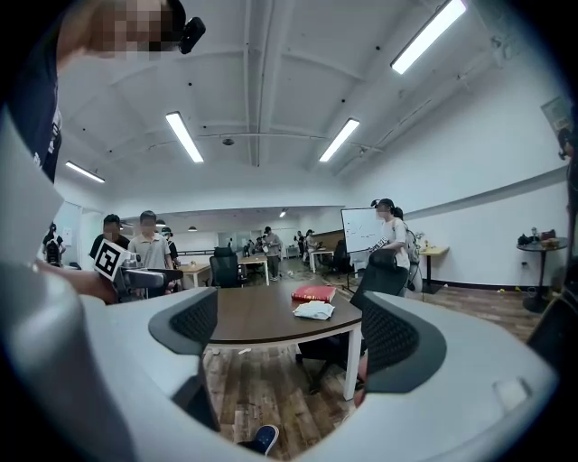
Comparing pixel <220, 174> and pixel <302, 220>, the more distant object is pixel <302, 220>.
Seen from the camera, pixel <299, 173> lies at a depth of 4.1 m.
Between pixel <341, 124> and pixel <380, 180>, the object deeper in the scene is pixel <380, 180>.
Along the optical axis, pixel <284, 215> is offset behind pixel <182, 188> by 2.2 m.
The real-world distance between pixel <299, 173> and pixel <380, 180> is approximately 2.3 m.
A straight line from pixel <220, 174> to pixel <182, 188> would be 1.2 m long.
